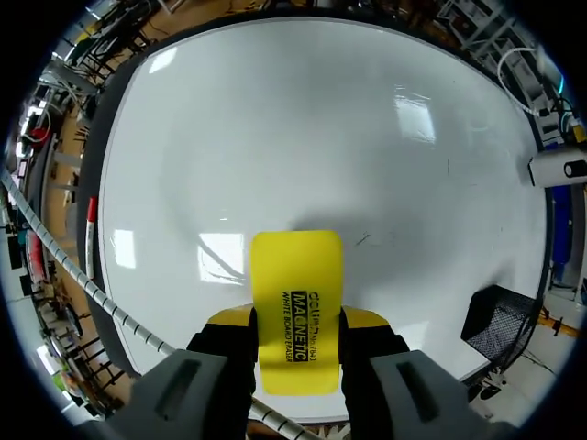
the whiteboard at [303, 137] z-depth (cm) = 16
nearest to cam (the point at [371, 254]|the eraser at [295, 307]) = eraser at [295, 307]
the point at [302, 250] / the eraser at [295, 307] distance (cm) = 3
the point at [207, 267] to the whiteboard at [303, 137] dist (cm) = 15
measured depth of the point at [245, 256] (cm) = 16
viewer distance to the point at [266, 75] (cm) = 16
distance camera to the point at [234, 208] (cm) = 16
